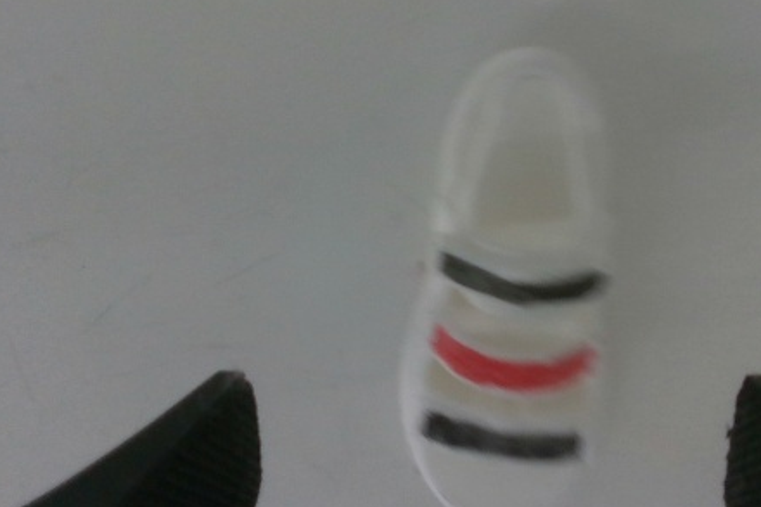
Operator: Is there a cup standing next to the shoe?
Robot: No, there's no cup.
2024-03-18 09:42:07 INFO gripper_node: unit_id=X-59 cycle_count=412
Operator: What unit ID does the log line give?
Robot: The unit ID in the log line is X-59.
Operator: Robot, how far are your fingertips from the shoe seen at (x=507, y=282)? (in inches)
Robot: 3.5
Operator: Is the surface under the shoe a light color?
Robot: Yes, it's light grey.
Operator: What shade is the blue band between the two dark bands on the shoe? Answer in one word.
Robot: Red
